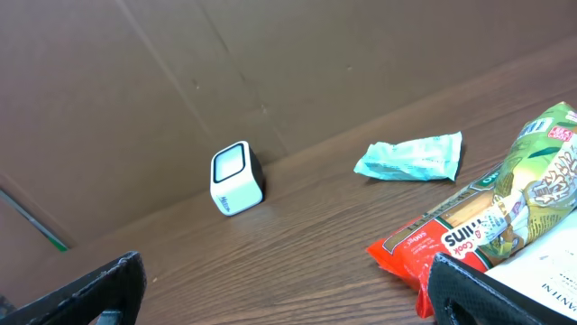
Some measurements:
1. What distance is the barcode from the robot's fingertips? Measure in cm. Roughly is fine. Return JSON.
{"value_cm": 26}
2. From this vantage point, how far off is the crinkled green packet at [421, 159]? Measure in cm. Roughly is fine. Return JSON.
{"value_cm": 38}
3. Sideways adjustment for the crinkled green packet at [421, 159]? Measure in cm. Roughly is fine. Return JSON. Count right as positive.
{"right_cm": 18}
